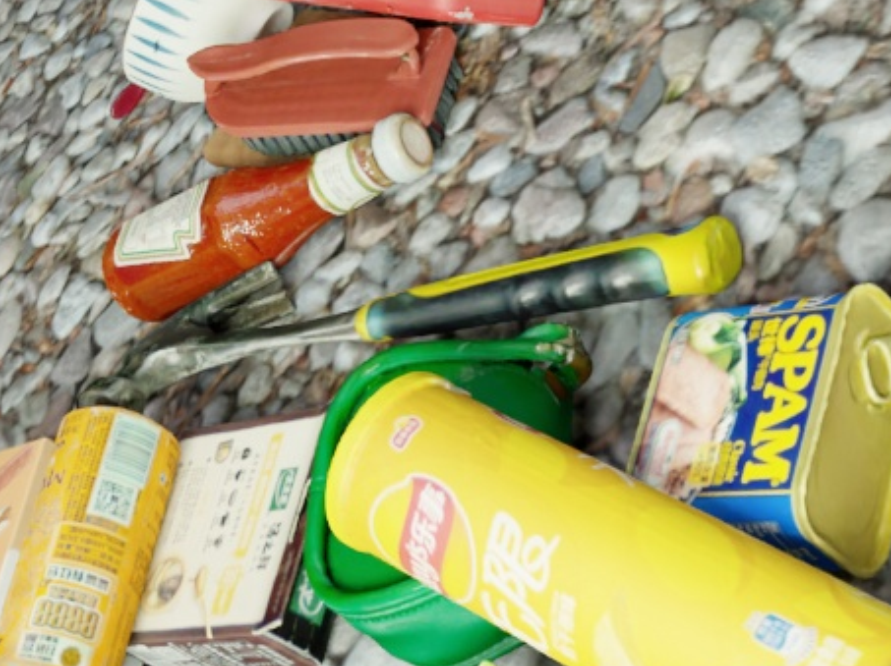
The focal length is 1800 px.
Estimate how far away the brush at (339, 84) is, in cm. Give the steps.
Edge pixels: (189, 65), (456, 44)
Real size across the view ~ 14.1 cm
Size in pixels = sqrt((456 - 189)**2 + (65 - 44)**2) = 268 px
Distance from the camera = focal length * real size / size in pixels = 1800 * 14.1 / 268 = 94.7 cm
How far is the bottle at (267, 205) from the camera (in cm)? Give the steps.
Edge pixels: (106, 287), (430, 133)
Real size across the view ~ 18.8 cm
Size in pixels = sqrt((430 - 106)**2 + (287 - 133)**2) = 359 px
Distance from the camera = focal length * real size / size in pixels = 1800 * 18.8 / 359 = 94.3 cm
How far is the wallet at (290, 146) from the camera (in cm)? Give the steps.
Edge pixels: (346, 11), (226, 169)
Real size across the view ~ 11.4 cm
Size in pixels = sqrt((346 - 226)**2 + (169 - 11)**2) = 198 px
Distance from the camera = focal length * real size / size in pixels = 1800 * 11.4 / 198 = 103.6 cm
